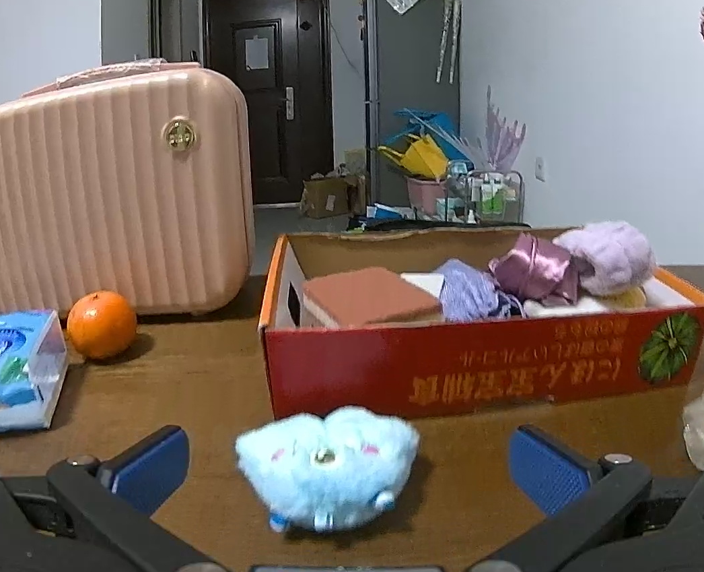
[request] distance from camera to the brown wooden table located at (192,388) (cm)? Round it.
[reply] 36cm
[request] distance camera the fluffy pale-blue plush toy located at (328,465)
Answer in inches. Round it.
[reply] 9in
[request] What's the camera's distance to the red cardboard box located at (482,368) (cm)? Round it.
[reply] 30cm
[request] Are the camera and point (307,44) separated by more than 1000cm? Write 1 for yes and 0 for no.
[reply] 0
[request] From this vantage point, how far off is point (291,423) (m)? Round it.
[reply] 0.26m
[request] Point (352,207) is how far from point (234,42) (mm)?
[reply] 1918mm
